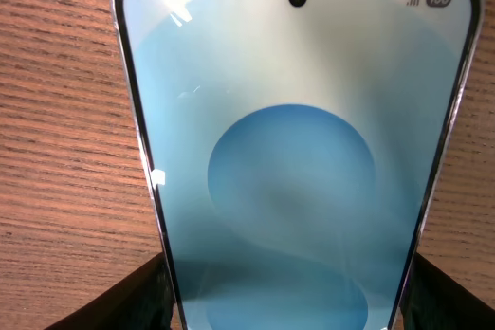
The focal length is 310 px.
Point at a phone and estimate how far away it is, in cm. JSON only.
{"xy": [296, 82], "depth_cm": 6.3}
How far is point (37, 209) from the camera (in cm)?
8.7
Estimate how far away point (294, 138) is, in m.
0.068
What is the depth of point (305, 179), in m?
0.072
